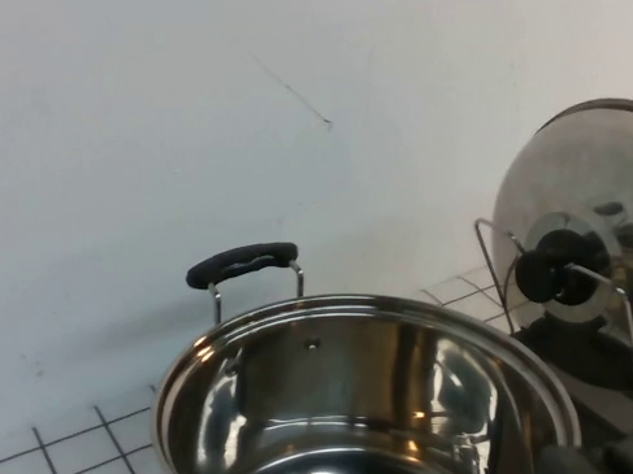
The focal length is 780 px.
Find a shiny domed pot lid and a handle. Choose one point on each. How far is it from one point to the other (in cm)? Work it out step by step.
Shiny domed pot lid: at (603, 195), depth ≈ 54.9 cm
Handle: at (245, 260), depth ≈ 54.7 cm
Difference in the image plane ≈ 25.3 cm
Depth difference = 54.9 − 54.7 = 0.2 cm
Total distance = √(difference in the image plane² + depth difference²) = √(25.3² + 0.2²) = 25.3 cm
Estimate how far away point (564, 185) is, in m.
0.577
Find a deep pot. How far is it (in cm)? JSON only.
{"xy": [348, 442], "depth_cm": 58.3}
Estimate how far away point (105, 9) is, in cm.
52.8
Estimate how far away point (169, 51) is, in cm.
56.3
